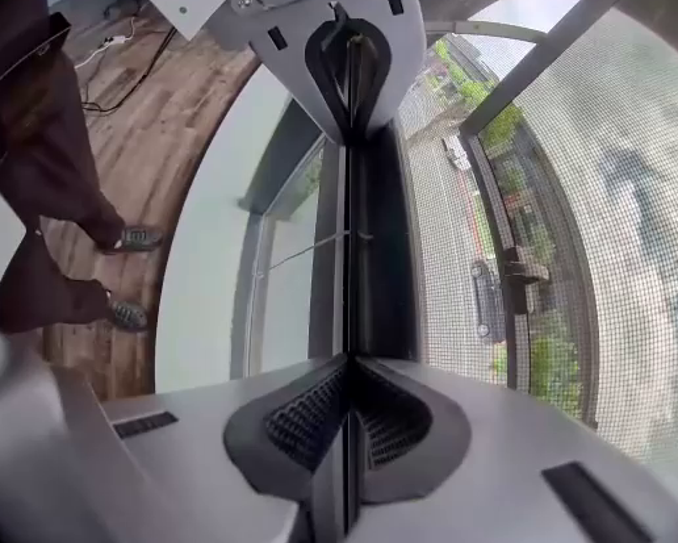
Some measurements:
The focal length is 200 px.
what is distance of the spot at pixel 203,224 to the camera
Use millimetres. Somewhere near 830 millimetres.
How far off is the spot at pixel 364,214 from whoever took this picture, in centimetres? Somewhere near 13.5 centimetres.
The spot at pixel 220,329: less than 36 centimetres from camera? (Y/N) N
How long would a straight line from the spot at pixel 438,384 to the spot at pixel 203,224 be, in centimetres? Straight line: 106.0 centimetres.
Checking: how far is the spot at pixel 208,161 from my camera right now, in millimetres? 863 millimetres, roughly.
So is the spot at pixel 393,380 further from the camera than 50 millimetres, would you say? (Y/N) Y
